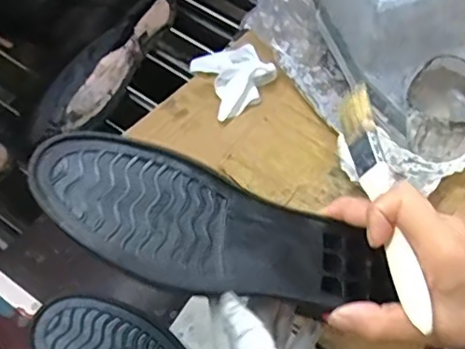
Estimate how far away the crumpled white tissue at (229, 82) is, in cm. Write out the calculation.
Edge pixels: (189, 65), (277, 75)
Physical span across the view ≈ 8.5 cm
Span in the image = √((277 − 189)² + (75 − 65)²) = 89 px
Focal length ≈ 570 px
Depth = focal length × physical span ÷ span in the image = 570 × 8.5 ÷ 89 = 54.4 cm
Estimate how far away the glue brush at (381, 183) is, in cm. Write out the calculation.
Edge pixels: (349, 92), (423, 333)
Physical span across the view ≈ 15.5 cm
Span in the image = √((423 − 349)² + (333 − 92)²) = 252 px
Depth = focal length × physical span ÷ span in the image = 570 × 15.5 ÷ 252 = 35.1 cm
